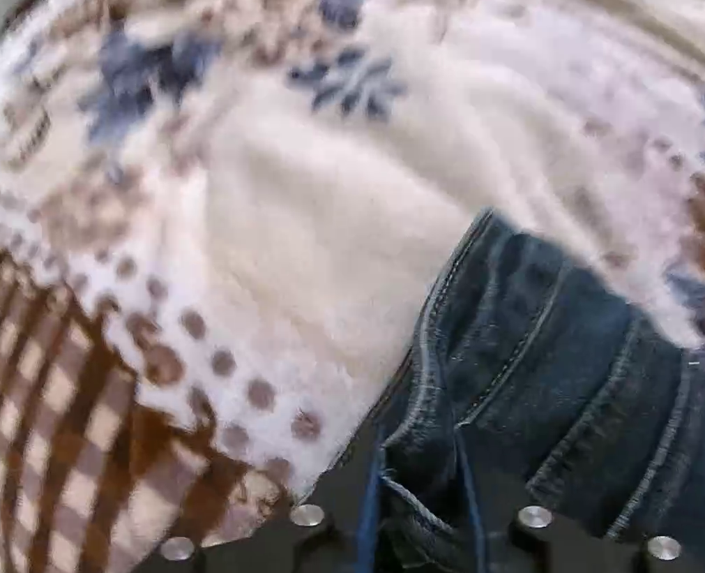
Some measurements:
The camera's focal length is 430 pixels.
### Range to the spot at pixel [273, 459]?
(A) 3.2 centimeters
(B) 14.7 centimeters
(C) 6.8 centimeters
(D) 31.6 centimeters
B

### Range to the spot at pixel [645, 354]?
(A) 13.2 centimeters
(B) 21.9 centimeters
A

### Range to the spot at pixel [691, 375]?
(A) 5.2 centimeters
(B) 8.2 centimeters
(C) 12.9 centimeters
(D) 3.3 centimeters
C

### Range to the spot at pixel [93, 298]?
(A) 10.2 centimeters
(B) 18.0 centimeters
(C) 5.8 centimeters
B

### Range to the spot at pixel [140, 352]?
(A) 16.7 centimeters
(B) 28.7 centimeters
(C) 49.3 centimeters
A

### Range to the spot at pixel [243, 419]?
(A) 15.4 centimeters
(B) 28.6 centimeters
A

